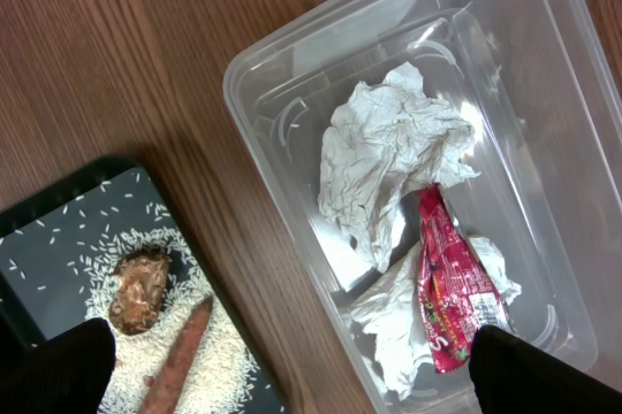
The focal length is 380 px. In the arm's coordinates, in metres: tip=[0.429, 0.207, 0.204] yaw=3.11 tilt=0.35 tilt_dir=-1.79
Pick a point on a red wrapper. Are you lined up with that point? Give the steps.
Red wrapper: at (460, 300)
Where the gripper would land: (275, 219)
Offset right in the image ≈ 0.135 m
Offset up in the image ≈ -0.053 m
Image right, in the arm's axes = (cos(yaw), sin(yaw)) = (cos(3.11), sin(3.11)) = (-1.000, 0.032)
Image up, in the arm's axes = (-sin(yaw), cos(yaw)) = (-0.032, -1.000)
Move = offset right × image right + offset up × image up = 0.135 × (-1.000, 0.032) + (-0.053) × (-0.032, -1.000) = (-0.133, 0.057) m
Target = tip + move = (0.429, 0.207) + (-0.133, 0.057) = (0.296, 0.264) m
Length of the move = √((-0.133)² + 0.057²) = 0.145 m
Lined up (within 0.02 m)? 0.145 ≥ 0.02, so no
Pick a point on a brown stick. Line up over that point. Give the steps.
Brown stick: at (162, 396)
Where the gripper would land: (275, 219)
Offset right in the image ≈ -0.086 m
Offset up in the image ≈ -0.135 m
Image right, in the arm's axes = (cos(yaw), sin(yaw)) = (cos(3.11), sin(3.11)) = (-1.000, 0.032)
Image up, in the arm's axes = (-sin(yaw), cos(yaw)) = (-0.032, -1.000)
Move = offset right × image right + offset up × image up = -0.086 × (-1.000, 0.032) + (-0.135) × (-0.032, -1.000) = (0.090, 0.132) m
Target = tip + move = (0.429, 0.207) + (0.090, 0.132) = (0.519, 0.339) m
Length of the move = √(0.090² + 0.132²) = 0.160 m
Already lined up (within 0.02 m)? 0.160 ≥ 0.02, so no
